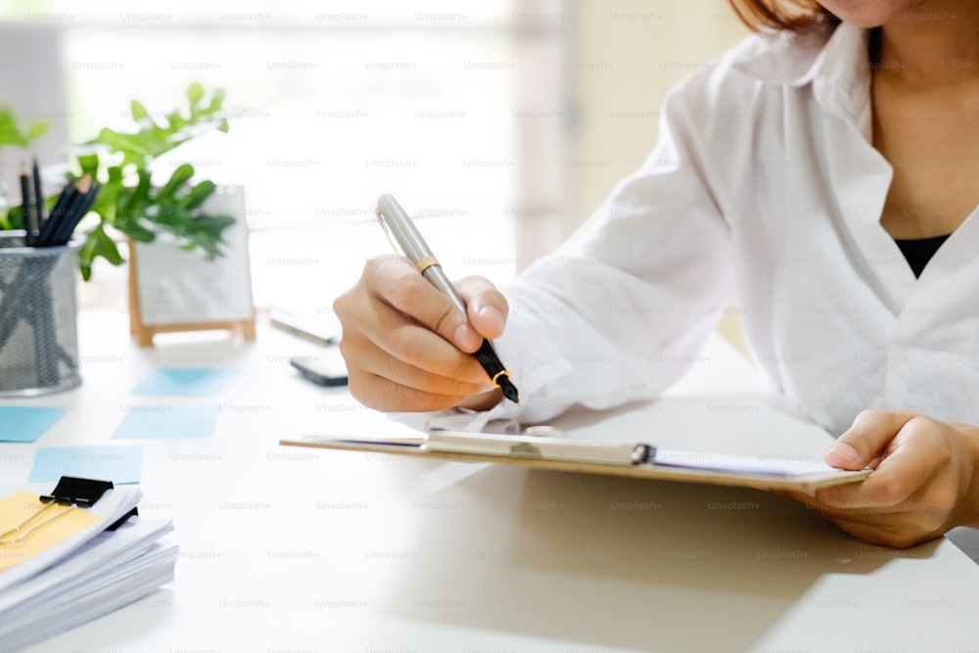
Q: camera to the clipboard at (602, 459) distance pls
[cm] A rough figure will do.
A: Around 63 cm
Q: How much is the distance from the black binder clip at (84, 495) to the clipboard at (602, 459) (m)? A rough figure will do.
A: Around 0.25 m
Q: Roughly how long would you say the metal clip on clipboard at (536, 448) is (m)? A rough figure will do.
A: Around 0.10 m
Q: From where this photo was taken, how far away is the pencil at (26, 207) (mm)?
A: Around 965 mm
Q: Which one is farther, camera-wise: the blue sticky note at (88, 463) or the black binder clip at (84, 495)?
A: The blue sticky note
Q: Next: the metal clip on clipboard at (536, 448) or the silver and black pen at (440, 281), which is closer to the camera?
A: The metal clip on clipboard
